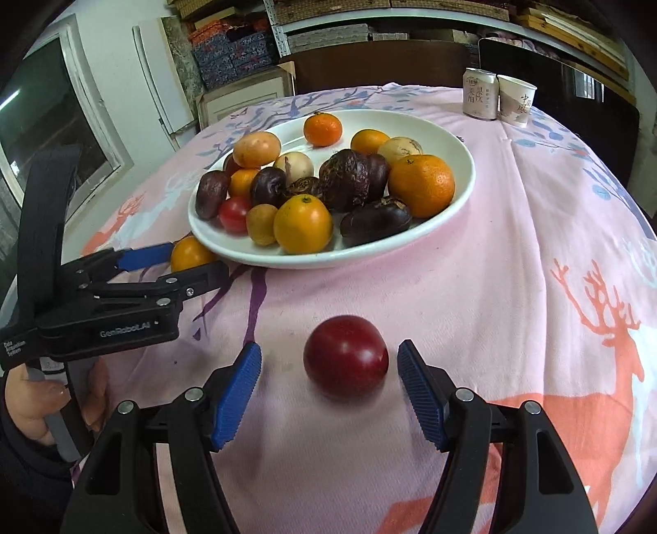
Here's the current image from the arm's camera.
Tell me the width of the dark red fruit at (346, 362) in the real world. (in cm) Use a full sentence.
The true width of the dark red fruit at (346, 362) is 3.7cm.
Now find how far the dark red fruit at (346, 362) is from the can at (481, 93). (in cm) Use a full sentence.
The real-world distance between the can at (481, 93) and the dark red fruit at (346, 362) is approximately 44.3cm.
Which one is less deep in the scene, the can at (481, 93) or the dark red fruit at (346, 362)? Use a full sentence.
Between the can at (481, 93) and the dark red fruit at (346, 362), the one that comes first in depth is the dark red fruit.
